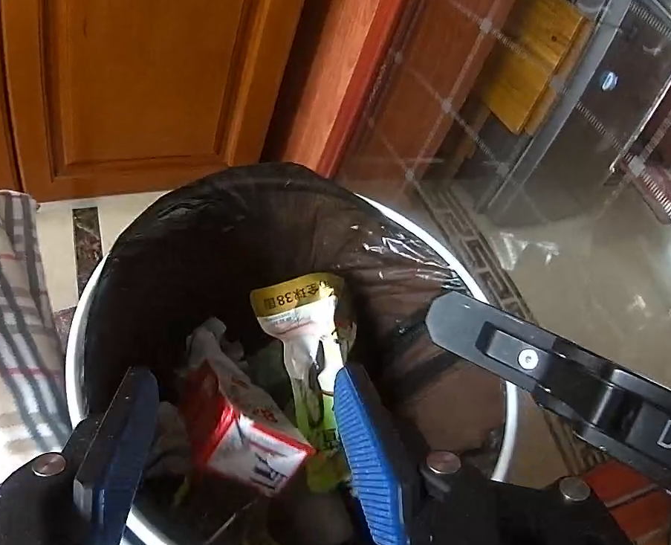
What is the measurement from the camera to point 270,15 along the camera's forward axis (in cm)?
57.9

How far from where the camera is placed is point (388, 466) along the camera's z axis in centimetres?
8.1

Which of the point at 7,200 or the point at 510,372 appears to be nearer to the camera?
the point at 510,372

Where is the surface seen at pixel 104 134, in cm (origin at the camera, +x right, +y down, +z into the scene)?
(-35.1, -21.4, 63.0)

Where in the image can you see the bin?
(437, 395)

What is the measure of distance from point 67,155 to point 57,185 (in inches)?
2.62

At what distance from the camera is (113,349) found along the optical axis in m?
0.17

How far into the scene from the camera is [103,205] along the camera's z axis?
0.74 meters

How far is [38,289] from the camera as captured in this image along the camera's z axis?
0.21 m

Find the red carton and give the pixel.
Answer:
[238,431]

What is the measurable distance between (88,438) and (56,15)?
0.59 m

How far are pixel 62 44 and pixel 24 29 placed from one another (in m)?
0.06

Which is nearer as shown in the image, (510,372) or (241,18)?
(510,372)

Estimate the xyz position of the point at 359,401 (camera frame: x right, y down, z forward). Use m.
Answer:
(0.006, 0.029, 0.103)

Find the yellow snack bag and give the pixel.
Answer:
(302,338)

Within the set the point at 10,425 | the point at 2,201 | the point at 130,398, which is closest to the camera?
the point at 130,398

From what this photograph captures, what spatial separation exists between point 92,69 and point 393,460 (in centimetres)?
64.5

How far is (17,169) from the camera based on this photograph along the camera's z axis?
0.60 meters

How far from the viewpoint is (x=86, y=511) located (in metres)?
0.06

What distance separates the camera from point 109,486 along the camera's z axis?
0.224 feet
